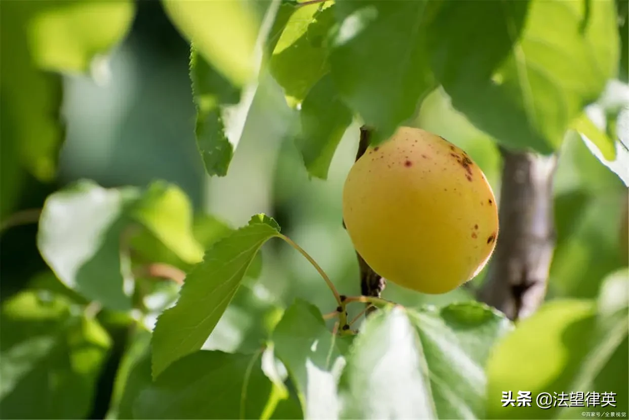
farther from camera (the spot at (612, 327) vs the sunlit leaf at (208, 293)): The sunlit leaf at (208, 293).
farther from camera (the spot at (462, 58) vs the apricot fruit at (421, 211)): The apricot fruit at (421, 211).
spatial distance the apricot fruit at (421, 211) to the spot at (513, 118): 2 inches.
